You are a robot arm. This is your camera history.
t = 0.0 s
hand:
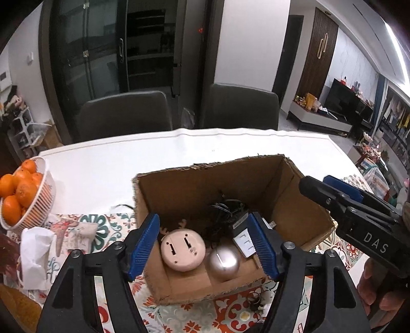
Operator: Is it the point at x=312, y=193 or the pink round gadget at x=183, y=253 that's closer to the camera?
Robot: point at x=312, y=193
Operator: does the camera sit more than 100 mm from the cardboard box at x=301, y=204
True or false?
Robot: true
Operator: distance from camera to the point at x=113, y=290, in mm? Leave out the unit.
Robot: 44
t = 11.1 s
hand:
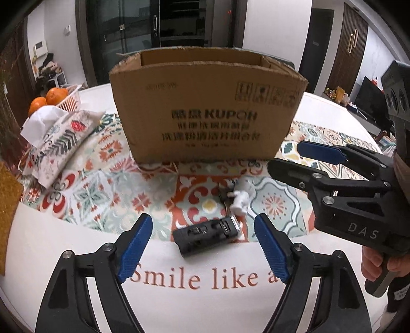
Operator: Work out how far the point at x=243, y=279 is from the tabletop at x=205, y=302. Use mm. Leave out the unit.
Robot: 49
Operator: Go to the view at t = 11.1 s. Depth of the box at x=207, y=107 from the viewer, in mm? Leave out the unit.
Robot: 167
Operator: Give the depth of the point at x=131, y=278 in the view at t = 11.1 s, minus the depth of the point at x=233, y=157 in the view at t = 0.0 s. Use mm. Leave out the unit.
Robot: -311
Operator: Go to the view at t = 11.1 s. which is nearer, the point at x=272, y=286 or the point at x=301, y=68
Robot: point at x=272, y=286
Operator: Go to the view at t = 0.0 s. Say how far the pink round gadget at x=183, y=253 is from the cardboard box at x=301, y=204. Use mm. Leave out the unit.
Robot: 199
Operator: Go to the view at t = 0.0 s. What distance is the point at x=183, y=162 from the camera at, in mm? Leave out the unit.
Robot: 417
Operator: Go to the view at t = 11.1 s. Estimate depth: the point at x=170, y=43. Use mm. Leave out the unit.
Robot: 1317
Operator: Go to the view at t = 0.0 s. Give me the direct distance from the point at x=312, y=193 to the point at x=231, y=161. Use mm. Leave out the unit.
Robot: 117
